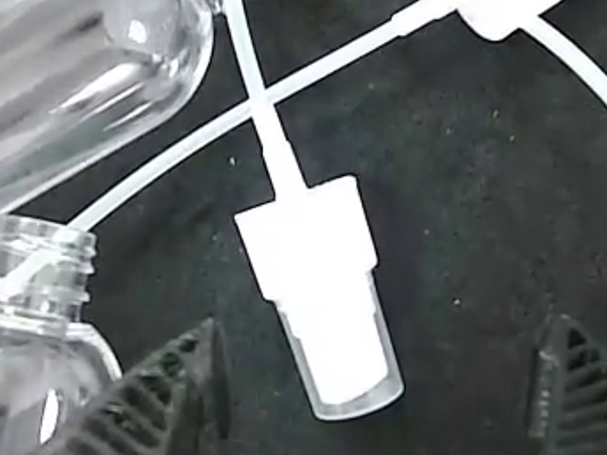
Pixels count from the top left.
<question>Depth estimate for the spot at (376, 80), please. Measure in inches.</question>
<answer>6.7 inches</answer>
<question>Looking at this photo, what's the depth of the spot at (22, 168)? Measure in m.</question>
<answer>0.147 metres</answer>
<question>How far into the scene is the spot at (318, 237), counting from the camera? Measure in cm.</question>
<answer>14.6 centimetres</answer>
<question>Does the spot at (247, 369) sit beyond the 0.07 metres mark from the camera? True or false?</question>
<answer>true</answer>
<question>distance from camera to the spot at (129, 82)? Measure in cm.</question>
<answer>14.9 centimetres</answer>
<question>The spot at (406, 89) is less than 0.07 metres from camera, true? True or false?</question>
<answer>false</answer>
